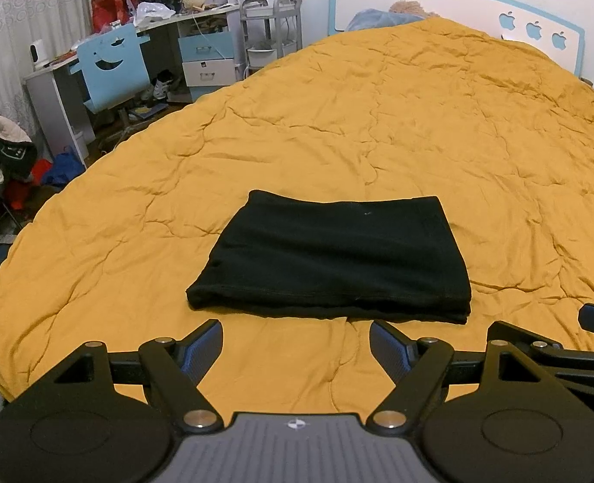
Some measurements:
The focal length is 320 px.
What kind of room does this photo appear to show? It appears to show a bedroom.
Next, the distance between the yellow quilt located at x=445, y=133 and the cluttered desk located at x=191, y=18. 198.9 cm
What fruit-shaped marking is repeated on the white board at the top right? Apple shapes
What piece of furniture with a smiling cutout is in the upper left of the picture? A light blue chair
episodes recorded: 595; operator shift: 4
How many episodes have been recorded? 595 episodes have been recorded.
Where along the depth axis is the cluttered desk located at x=191, y=18, counting from the camera? 174.8 cm
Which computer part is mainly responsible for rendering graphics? The graphics card (GPU)
